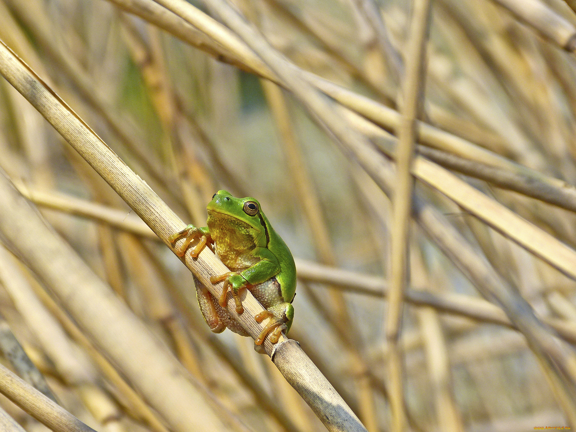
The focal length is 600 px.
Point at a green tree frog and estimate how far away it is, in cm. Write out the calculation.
Pixel: (244, 264)
Edges: (216, 193), (274, 342)
Size in pixels = √((274 − 216)² + (342 − 193)²) = 160 px
Real size ≈ 4.2 cm
Distance from the camera = focal length × real size / size in pixels = 600 × 4.2 / 160 = 15.8 cm
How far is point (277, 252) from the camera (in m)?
0.17
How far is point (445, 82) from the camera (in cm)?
23.9
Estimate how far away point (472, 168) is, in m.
0.14
